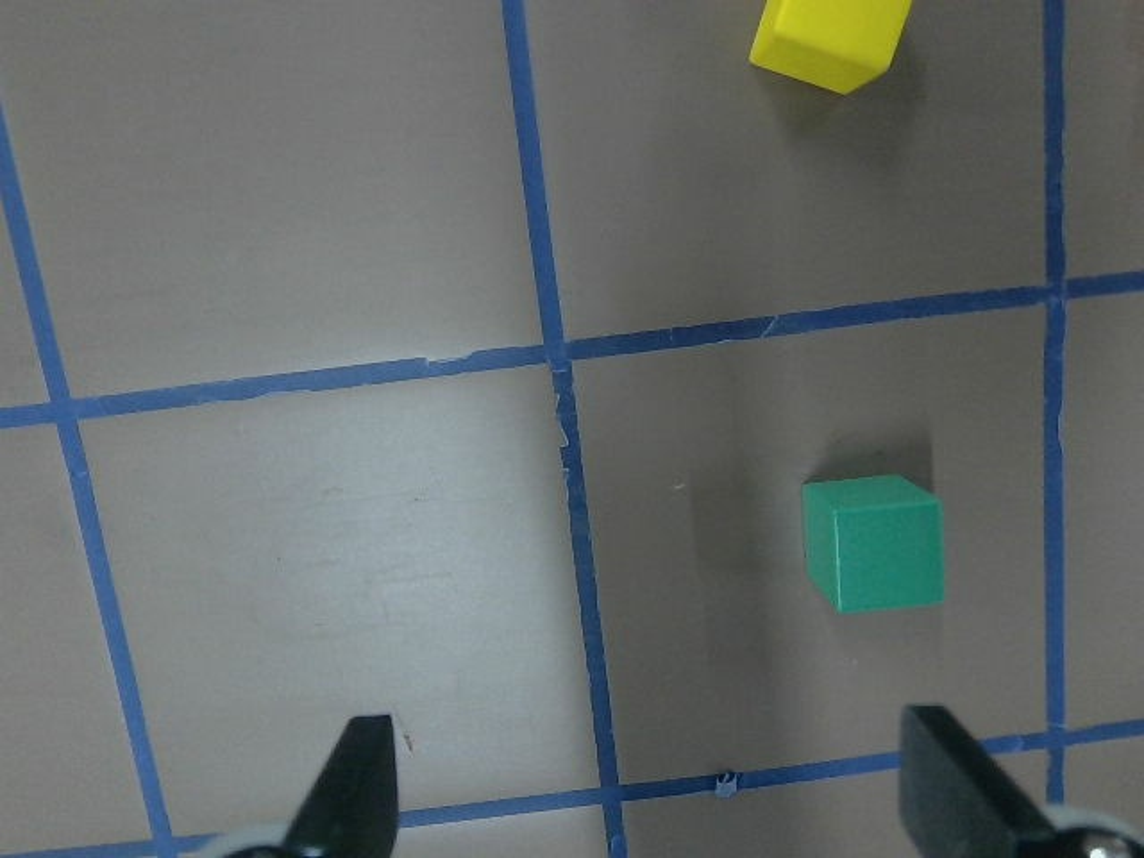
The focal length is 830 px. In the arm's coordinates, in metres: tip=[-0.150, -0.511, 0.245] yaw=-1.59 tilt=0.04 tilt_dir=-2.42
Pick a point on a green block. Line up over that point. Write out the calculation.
Green block: pixel (871, 528)
Spot straight below the gripper: (591, 474)
Offset right in the image ≈ 0.122 m
Offset up in the image ≈ -0.018 m
Image right, in the arm's axes = (cos(yaw), sin(yaw)) = (cos(-1.59), sin(-1.59)) = (-0.019, -1.000)
Image up, in the arm's axes = (-sin(yaw), cos(yaw)) = (1.000, -0.019)
Move = offset right * image right + offset up * image up = 0.122 * (-0.019, -1.000) + (-0.018) * (1.000, -0.019) = (-0.020, -0.122) m
Target = tip + move = (-0.150, -0.511) + (-0.020, -0.122) = (-0.170, -0.633) m
Distance to move = sqrt((-0.020)^2 + (-0.122)^2) = 0.124 m
Lined up before the move (within 0.02 m)? 0.124 >= 0.02, so no
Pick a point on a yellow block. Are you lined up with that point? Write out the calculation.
Yellow block: pixel (835, 45)
Spot straight below the gripper: (591, 474)
Offset right in the image ≈ 0.099 m
Offset up in the image ≈ 0.184 m
Image right, in the arm's axes = (cos(yaw), sin(yaw)) = (cos(-1.59), sin(-1.59)) = (-0.019, -1.000)
Image up, in the arm's axes = (-sin(yaw), cos(yaw)) = (1.000, -0.019)
Move = offset right * image right + offset up * image up = 0.099 * (-0.019, -1.000) + 0.184 * (1.000, -0.019) = (0.182, -0.102) m
Target = tip + move = (-0.150, -0.511) + (0.182, -0.102) = (0.032, -0.613) m
Distance to move = sqrt(0.182^2 + (-0.102)^2) = 0.209 m
Lined up (within 0.02 m)? 0.209 >= 0.02, so no
